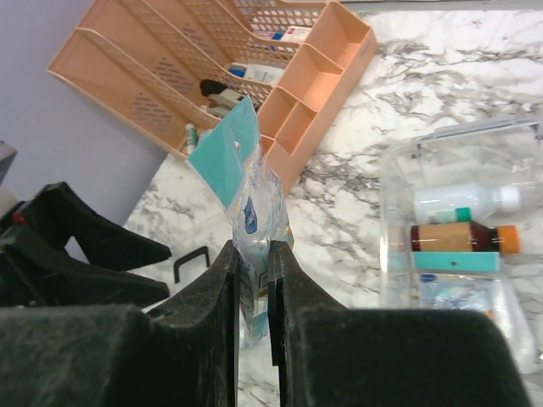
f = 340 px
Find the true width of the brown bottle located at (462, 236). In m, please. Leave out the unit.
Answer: 0.030
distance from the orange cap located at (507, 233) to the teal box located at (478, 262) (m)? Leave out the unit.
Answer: 0.040
